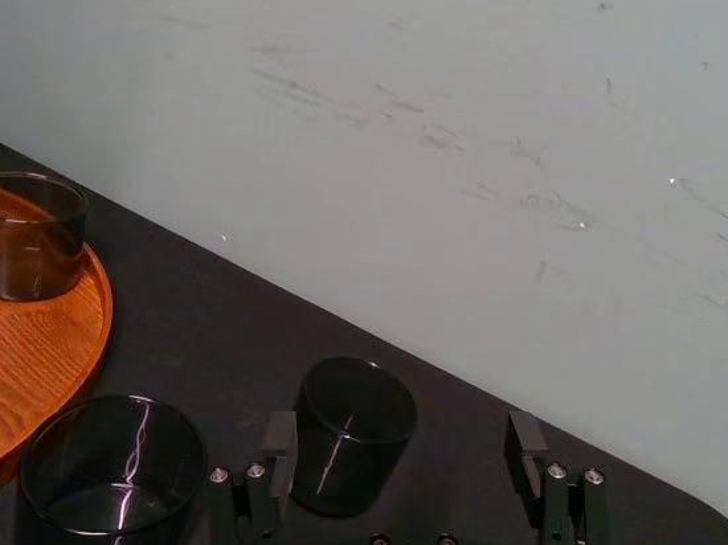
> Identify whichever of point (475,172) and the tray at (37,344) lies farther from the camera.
point (475,172)
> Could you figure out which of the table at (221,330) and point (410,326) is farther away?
point (410,326)
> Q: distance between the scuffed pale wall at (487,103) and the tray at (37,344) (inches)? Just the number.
13.1
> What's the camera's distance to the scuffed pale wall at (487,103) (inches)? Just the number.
14.7
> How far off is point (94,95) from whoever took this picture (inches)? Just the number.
18.7
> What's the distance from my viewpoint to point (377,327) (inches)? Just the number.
18.1
